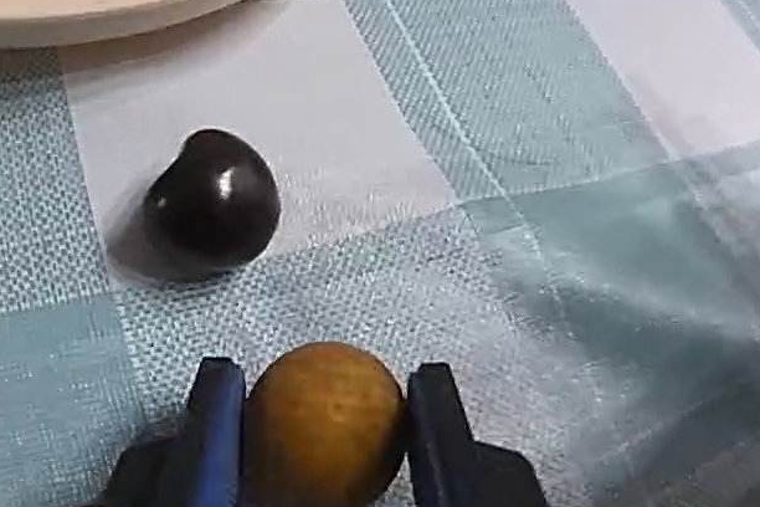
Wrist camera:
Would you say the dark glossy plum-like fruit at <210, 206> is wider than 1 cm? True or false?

true

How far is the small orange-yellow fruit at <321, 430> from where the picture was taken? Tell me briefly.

Roughly 11 cm from the viewpoint.

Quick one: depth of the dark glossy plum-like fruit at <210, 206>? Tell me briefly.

Roughly 14 cm from the viewpoint.

